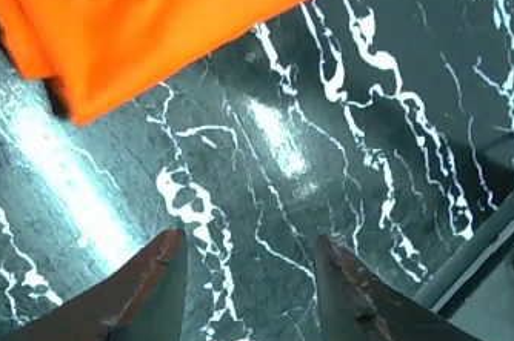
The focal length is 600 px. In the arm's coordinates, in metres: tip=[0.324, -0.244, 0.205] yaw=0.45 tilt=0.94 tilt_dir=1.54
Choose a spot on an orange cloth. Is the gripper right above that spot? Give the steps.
Orange cloth: at (103, 3)
Spot straight below the gripper: (53, 179)
Error right in the image ≈ 0.017 m
Error up in the image ≈ 0.086 m
Image right, in the arm's axes = (cos(yaw), sin(yaw)) = (cos(0.45), sin(0.45)) = (0.900, 0.435)
Image up, in the arm's axes = (-sin(yaw), cos(yaw)) = (-0.435, 0.900)
Move = error right * image right + error up * image up = 0.017 * (0.900, 0.435) + 0.086 * (-0.435, 0.900) = (-0.022, 0.085) m
Target = tip + move = (0.324, -0.244) + (-0.022, 0.085) = (0.302, -0.159) m
Length of the move = sqrt((-0.022)^2 + 0.085^2) = 0.088 m
Lined up (within 0.02 m)? 0.088 >= 0.02, so no
